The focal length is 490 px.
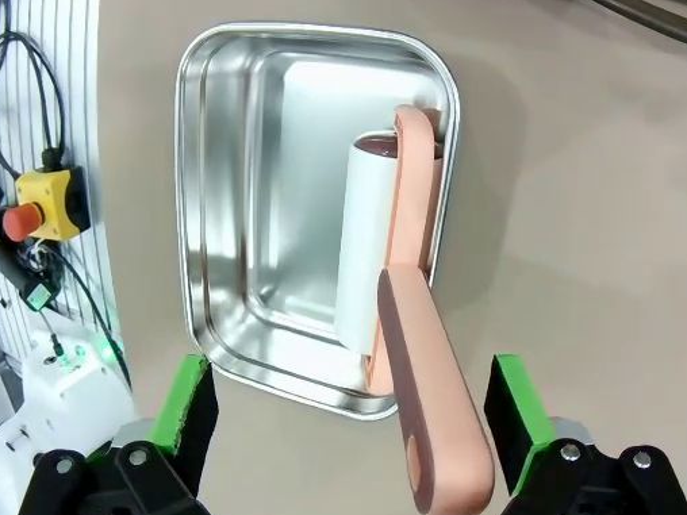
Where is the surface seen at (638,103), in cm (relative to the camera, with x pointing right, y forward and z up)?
(13.7, 19.1, 7.1)

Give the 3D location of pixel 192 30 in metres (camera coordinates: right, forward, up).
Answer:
(-0.089, 0.255, 0.131)

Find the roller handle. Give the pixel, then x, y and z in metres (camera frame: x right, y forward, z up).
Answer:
(432, 410), at (0.023, 0.124, -0.040)

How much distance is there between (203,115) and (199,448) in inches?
6.50

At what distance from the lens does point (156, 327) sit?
0.356 metres

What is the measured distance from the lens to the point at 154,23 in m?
0.261

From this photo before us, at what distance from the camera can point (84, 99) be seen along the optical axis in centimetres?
48.5

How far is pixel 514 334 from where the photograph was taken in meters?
0.257

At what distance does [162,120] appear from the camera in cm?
28.4

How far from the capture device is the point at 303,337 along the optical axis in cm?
29.4

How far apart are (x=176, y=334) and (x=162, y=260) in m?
0.060

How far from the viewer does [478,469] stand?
0.107 meters

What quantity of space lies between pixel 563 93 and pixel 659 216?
7.8 cm

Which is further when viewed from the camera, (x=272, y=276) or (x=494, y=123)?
(x=272, y=276)

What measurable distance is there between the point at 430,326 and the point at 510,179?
0.346 ft

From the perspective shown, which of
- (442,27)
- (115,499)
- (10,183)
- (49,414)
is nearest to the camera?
(115,499)

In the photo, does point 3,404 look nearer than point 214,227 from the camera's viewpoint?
No

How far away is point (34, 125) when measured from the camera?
0.528m

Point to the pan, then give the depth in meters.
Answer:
[241,179], 0.269 meters
